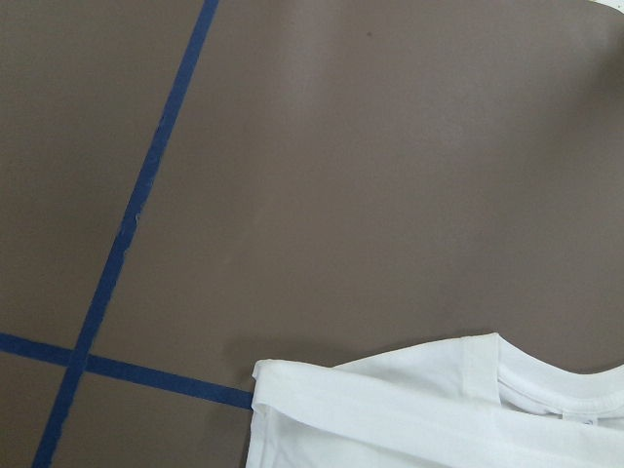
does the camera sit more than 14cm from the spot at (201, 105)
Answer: yes
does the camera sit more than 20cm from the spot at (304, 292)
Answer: yes
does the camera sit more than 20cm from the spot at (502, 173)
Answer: yes
